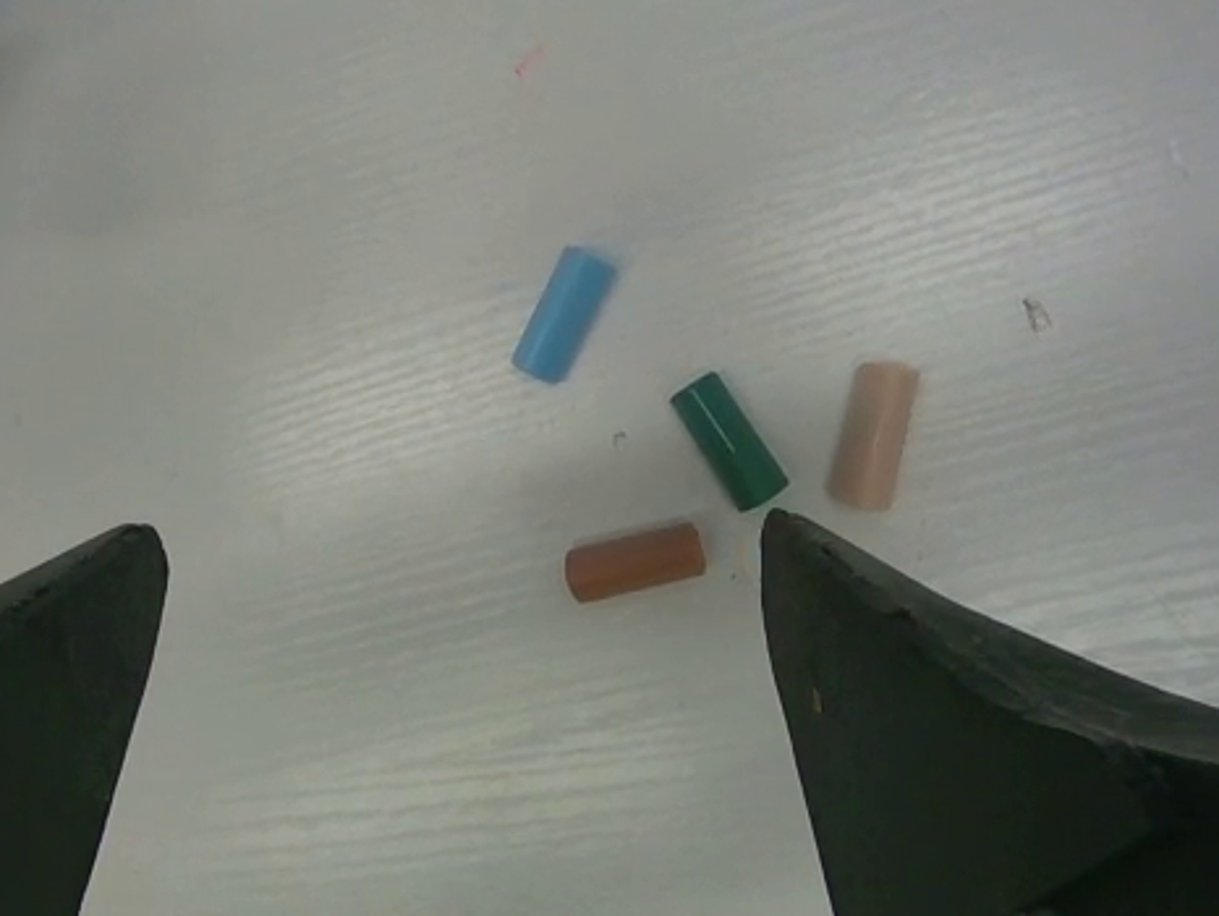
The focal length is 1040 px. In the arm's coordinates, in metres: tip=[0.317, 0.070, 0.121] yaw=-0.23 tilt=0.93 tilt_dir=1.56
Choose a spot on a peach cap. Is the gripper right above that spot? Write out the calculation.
Peach cap: at (872, 433)
Where the gripper would land: (587, 501)
Offset right in the picture ~ 0.062 m
Offset up in the picture ~ 0.016 m
Picture right, in the arm's axes = (cos(yaw), sin(yaw)) = (cos(-0.23), sin(-0.23)) = (0.974, -0.228)
Picture up, in the arm's axes = (-sin(yaw), cos(yaw)) = (0.228, 0.974)
Move = offset right * picture right + offset up * picture up = 0.062 * (0.974, -0.228) + 0.016 * (0.228, 0.974) = (0.064, 0.001) m
Goal = tip + move = (0.317, 0.070) + (0.064, 0.001) = (0.381, 0.071) m
Length of the move = sqrt(0.064**2 + 0.001**2) = 0.064 m
Lined up (within 0.02 m)? 0.064 >= 0.02, so no
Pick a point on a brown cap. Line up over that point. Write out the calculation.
Brown cap: at (636, 561)
Where the gripper would land: (587, 501)
Offset right in the picture ~ 0.012 m
Offset up in the picture ~ -0.013 m
Picture right, in the arm's axes = (cos(yaw), sin(yaw)) = (cos(-0.23), sin(-0.23)) = (0.974, -0.228)
Picture up, in the arm's axes = (-sin(yaw), cos(yaw)) = (0.228, 0.974)
Move = offset right * picture right + offset up * picture up = 0.012 * (0.974, -0.228) + (-0.013) * (0.228, 0.974) = (0.009, -0.015) m
Goal = tip + move = (0.317, 0.070) + (0.009, -0.015) = (0.326, 0.055) m
Length of the move = sqrt(0.009**2 + (-0.015)**2) = 0.017 m
Lined up before moving (within 0.02 m)? 0.017 < 0.02, so yes
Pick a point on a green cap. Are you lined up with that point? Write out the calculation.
Green cap: at (728, 440)
Where the gripper would land: (587, 501)
Offset right in the picture ~ 0.033 m
Offset up in the picture ~ 0.014 m
Picture right, in the arm's axes = (cos(yaw), sin(yaw)) = (cos(-0.23), sin(-0.23)) = (0.974, -0.228)
Picture up, in the arm's axes = (-sin(yaw), cos(yaw)) = (0.228, 0.974)
Move = offset right * picture right + offset up * picture up = 0.033 * (0.974, -0.228) + 0.014 * (0.228, 0.974) = (0.035, 0.006) m
Goal = tip + move = (0.317, 0.070) + (0.035, 0.006) = (0.352, 0.076) m
Length of the move = sqrt(0.035**2 + 0.006**2) = 0.036 m
Lined up (within 0.02 m)? 0.036 >= 0.02, so no
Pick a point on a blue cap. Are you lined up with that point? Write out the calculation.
Blue cap: at (563, 312)
Where the gripper would land: (587, 501)
Offset right in the picture ~ -0.003 m
Offset up in the picture ~ 0.043 m
Picture right, in the arm's axes = (cos(yaw), sin(yaw)) = (cos(-0.23), sin(-0.23)) = (0.974, -0.228)
Picture up, in the arm's axes = (-sin(yaw), cos(yaw)) = (0.228, 0.974)
Move = offset right * picture right + offset up * picture up = -0.003 * (0.974, -0.228) + 0.043 * (0.228, 0.974) = (0.007, 0.043) m
Goal = tip + move = (0.317, 0.070) + (0.007, 0.043) = (0.324, 0.113) m
Length of the move = sqrt(0.007**2 + 0.043**2) = 0.044 m
Lined up (within 0.02 m)? 0.044 >= 0.02, so no
